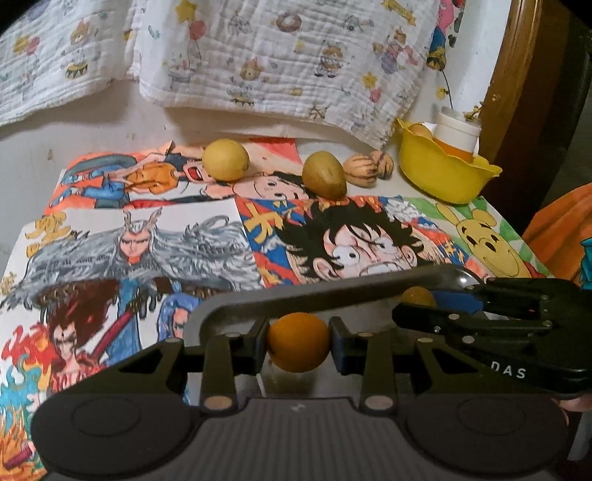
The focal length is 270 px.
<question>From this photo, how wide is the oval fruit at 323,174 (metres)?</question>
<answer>0.065m</answer>
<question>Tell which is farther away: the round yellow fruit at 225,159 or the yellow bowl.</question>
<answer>The yellow bowl</answer>
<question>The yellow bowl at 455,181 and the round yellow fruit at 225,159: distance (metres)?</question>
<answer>0.361m</answer>
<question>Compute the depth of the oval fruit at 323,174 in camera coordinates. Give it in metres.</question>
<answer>0.329m</answer>
